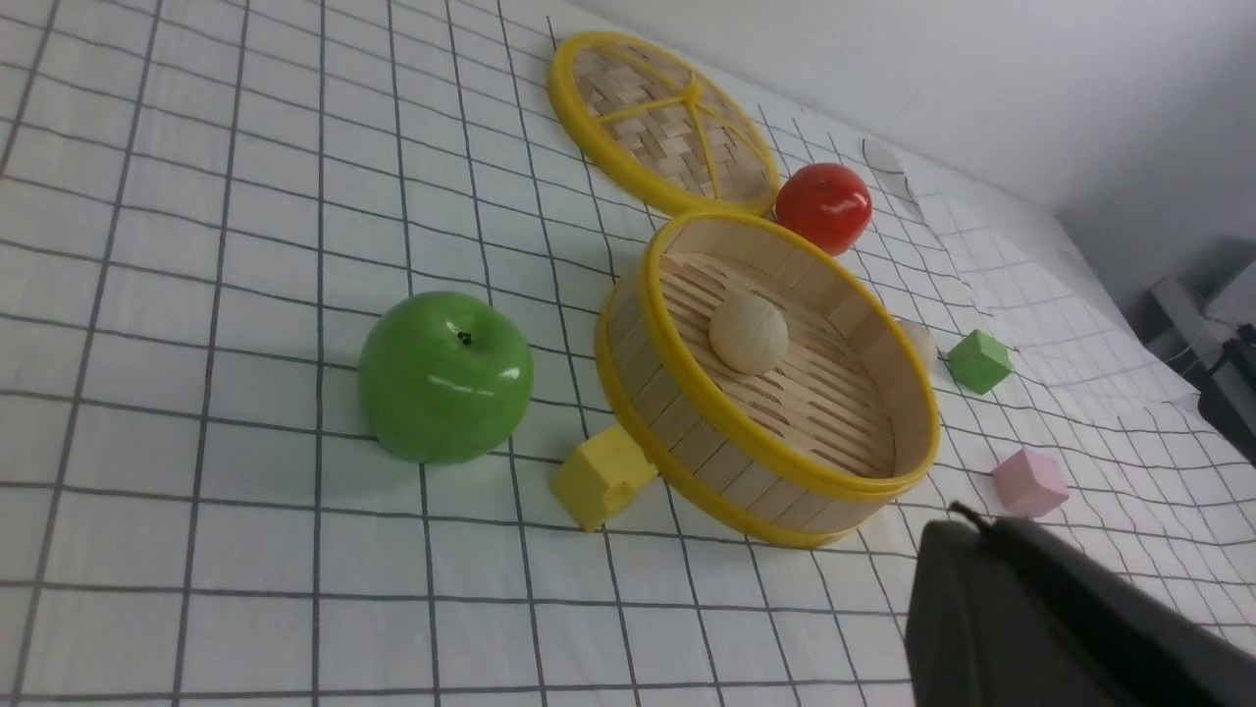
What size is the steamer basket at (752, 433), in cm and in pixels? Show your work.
Physical span: about 19.2 cm
Edges: (640, 269), (891, 498)
Span in the image = sqrt((891 - 640)^2 + (498 - 269)^2) = 340 px
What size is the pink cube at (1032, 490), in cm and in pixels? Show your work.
Physical span: about 5.2 cm
Edges: (1014, 453), (1044, 513)
Span in the image = sqrt((1044 - 1014)^2 + (513 - 453)^2) = 67 px
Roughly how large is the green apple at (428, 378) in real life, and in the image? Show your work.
Physical span: about 7.8 cm
Edges: (358, 378), (532, 378)
Span in the image = 532 - 358 = 174 px
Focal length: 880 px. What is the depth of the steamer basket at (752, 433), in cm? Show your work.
Distance = focal length * physical span / span in the image = 880 * 19.2 / 340 = 49.7 cm
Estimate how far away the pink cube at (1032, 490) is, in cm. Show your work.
Distance = focal length * physical span / span in the image = 880 * 5.2 / 67 = 68.3 cm
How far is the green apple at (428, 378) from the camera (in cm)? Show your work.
Distance = focal length * physical span / span in the image = 880 * 7.8 / 174 = 39.4 cm
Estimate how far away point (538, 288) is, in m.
0.554
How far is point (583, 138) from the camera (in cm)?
67.8
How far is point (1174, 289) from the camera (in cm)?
127.6
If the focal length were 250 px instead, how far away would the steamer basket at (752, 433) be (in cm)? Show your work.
Distance = focal length * physical span / span in the image = 250 * 19.2 / 340 = 14.1 cm
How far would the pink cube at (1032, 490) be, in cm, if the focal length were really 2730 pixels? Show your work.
Distance = focal length * physical span / span in the image = 2730 * 5.2 / 67 = 211.9 cm
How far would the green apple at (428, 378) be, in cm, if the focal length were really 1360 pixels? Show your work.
Distance = focal length * physical span / span in the image = 1360 * 7.8 / 174 = 61.0 cm
